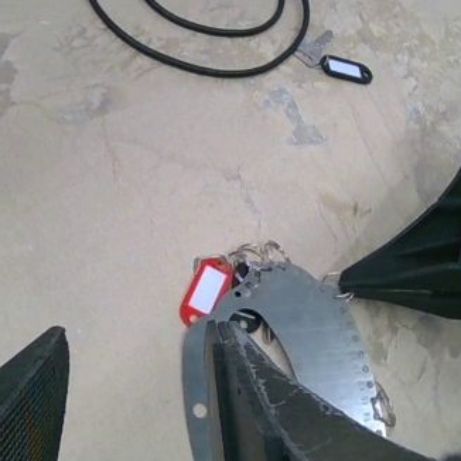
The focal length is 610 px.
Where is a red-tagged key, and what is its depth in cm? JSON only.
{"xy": [215, 275], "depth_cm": 37.9}
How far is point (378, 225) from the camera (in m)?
0.441
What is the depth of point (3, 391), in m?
0.098
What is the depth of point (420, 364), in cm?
39.9
